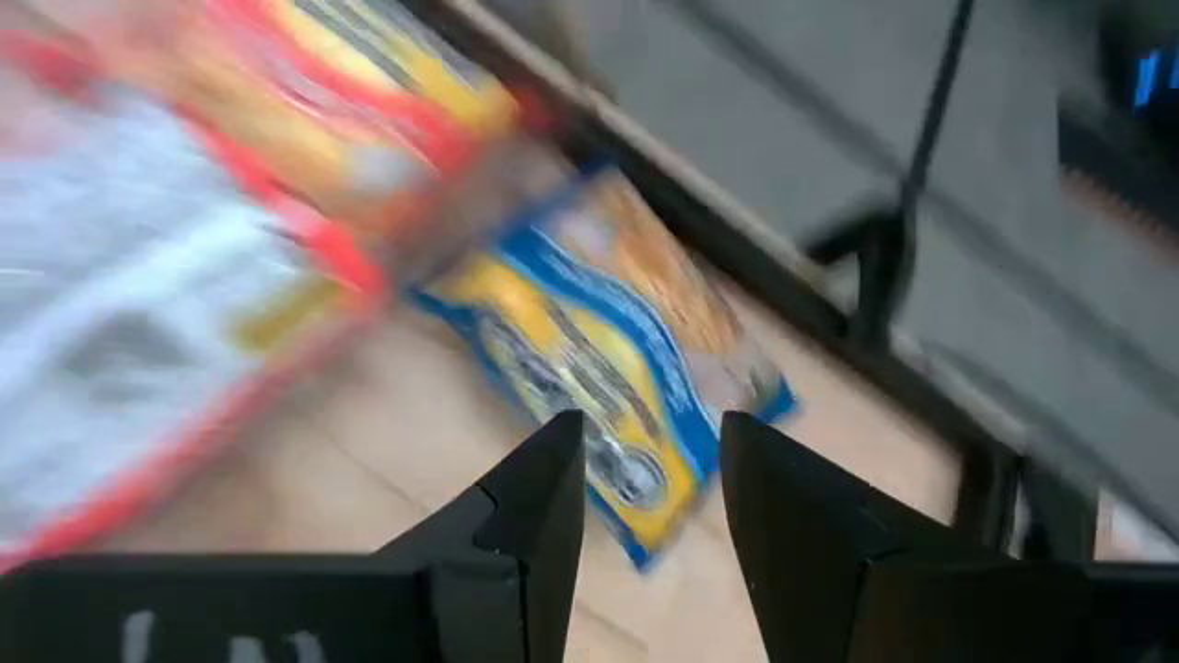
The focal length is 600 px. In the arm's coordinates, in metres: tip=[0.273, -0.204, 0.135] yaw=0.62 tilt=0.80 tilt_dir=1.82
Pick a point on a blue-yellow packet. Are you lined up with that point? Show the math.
Blue-yellow packet: at (599, 376)
Going straight down, the gripper lands at: (527, 493)
Gap right in the image ~ 0.024 m
Gap up in the image ~ 0.043 m
Image right, in the arm's axes = (cos(yaw), sin(yaw)) = (cos(0.62), sin(0.62)) = (0.814, 0.581)
Image up, in the arm's axes = (-sin(yaw), cos(yaw)) = (-0.581, 0.814)
Move = gap right * image right + gap up * image up = 0.024 * (0.814, 0.581) + 0.043 * (-0.581, 0.814) = (-0.005, 0.049) m
Goal = tip + move = (0.273, -0.204) + (-0.005, 0.049) = (0.268, -0.155) m
Distance to move = sqrt((-0.005)**2 + 0.049**2) = 0.049 m
Lined up (within 0.02 m)? 0.049 >= 0.02, so no
